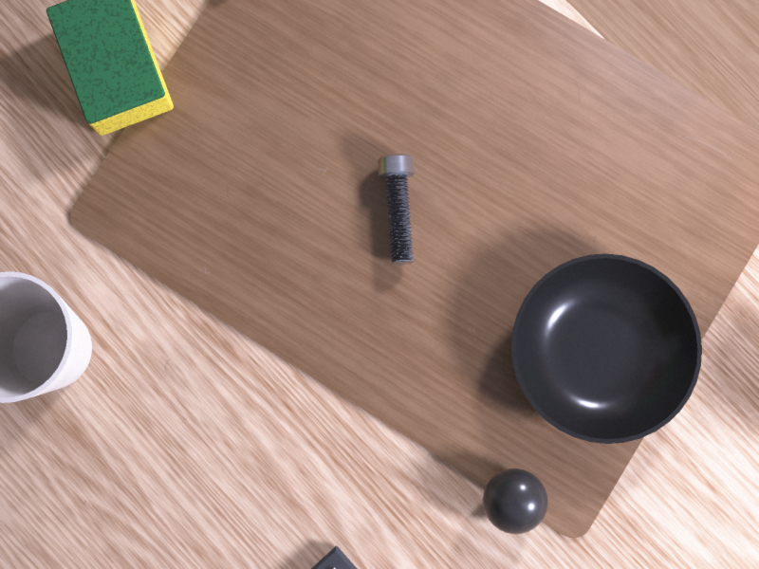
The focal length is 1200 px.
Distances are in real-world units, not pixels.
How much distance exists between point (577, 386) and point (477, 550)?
130mm

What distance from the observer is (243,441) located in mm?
823

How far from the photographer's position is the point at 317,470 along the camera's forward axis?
0.820 m

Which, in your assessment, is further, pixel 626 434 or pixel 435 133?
pixel 435 133

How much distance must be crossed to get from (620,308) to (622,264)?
36 millimetres

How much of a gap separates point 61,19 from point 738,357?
1.700 ft

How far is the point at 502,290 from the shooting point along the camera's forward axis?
832 millimetres

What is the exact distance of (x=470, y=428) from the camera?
82.0 cm

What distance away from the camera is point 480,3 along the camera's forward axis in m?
0.858

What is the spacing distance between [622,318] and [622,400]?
0.056 m

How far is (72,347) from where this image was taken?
0.741 metres

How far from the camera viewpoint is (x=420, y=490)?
0.817m

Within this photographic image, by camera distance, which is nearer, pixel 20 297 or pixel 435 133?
pixel 20 297

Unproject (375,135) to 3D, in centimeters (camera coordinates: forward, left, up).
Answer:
(84.7, 0.3, 10.5)

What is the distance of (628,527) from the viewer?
813mm

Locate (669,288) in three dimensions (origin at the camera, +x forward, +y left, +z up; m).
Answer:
(0.801, -0.193, -0.003)
